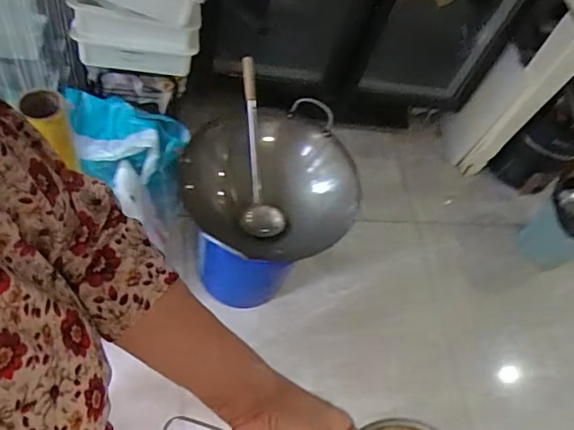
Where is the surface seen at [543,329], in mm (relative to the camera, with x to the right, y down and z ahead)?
(826, 370, 1617)

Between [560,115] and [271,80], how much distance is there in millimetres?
977

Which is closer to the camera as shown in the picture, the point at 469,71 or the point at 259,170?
the point at 259,170

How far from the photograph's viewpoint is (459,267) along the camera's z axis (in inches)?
68.15

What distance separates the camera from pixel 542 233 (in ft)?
5.85

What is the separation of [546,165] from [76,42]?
1547 millimetres

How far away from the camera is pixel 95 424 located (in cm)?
34.9

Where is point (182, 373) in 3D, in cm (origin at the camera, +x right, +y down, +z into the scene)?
(-8.4, 12.8, 40.5)

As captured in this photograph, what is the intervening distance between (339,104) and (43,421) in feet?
5.20

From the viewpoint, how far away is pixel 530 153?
1.78 m

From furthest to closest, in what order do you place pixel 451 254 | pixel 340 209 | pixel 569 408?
pixel 451 254 → pixel 569 408 → pixel 340 209

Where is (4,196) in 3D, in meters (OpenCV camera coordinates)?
(-0.176, -0.011, 0.312)

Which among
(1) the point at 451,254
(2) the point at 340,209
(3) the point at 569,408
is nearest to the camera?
(2) the point at 340,209

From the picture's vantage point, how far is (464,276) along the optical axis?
1.72m

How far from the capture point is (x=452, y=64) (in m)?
1.98

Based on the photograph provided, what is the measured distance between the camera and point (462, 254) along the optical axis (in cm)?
175.8

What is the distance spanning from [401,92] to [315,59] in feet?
1.11

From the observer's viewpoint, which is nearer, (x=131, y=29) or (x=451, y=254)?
(x=131, y=29)

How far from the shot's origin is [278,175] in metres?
1.15

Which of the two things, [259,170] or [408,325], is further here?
[408,325]

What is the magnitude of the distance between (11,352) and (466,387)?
1455mm

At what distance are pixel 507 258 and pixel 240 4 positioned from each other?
122.9 cm

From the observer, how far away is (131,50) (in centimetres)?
118.9
